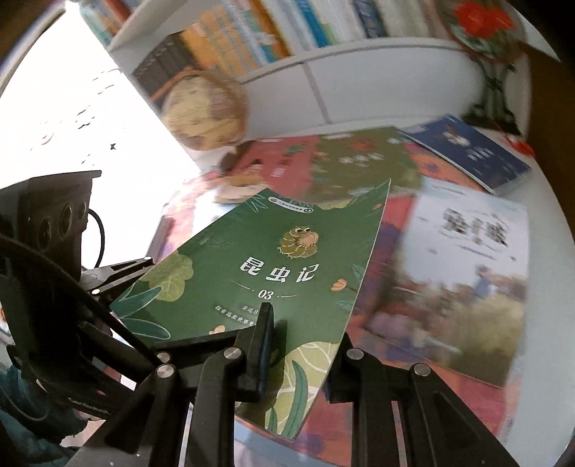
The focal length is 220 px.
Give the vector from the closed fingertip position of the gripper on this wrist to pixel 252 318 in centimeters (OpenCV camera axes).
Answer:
(-2.6, 0.5, 0.8)

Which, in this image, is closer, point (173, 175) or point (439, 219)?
point (439, 219)

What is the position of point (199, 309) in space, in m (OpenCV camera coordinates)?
(-0.063, 0.038, 0.141)

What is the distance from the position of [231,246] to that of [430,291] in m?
0.196

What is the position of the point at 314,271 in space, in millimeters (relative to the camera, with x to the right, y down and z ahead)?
(17, 12, 150)

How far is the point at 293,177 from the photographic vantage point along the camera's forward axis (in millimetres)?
362

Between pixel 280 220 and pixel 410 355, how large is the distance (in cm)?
18.4

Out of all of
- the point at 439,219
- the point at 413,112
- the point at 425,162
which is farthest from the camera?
the point at 413,112

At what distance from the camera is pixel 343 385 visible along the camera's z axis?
7.0cm

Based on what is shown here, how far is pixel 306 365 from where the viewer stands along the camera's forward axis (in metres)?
0.089

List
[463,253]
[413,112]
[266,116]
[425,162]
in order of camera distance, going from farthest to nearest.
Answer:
1. [266,116]
2. [413,112]
3. [425,162]
4. [463,253]

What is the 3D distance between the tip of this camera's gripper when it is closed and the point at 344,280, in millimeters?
37

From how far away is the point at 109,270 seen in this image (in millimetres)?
136

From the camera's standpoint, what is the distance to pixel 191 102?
0.311 m

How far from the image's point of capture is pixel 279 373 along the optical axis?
0.091 metres

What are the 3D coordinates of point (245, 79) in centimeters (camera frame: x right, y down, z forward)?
(-10.5, -41.3, 39.9)

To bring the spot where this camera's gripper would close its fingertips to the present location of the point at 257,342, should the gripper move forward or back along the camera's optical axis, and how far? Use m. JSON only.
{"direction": "back", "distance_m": 0.041}

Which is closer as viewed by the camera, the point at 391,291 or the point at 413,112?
the point at 391,291

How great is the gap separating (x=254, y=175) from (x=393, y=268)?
311 mm

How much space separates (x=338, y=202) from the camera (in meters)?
0.291

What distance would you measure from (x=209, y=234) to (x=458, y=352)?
25.5cm

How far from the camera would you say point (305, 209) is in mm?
237

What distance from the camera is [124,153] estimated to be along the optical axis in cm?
124.1

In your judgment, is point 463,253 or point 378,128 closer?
point 463,253

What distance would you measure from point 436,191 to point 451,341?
0.623ft

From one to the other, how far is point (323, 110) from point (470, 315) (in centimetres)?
49.5

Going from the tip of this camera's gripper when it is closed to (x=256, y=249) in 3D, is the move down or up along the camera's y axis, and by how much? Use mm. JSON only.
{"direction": "up", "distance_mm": 41}
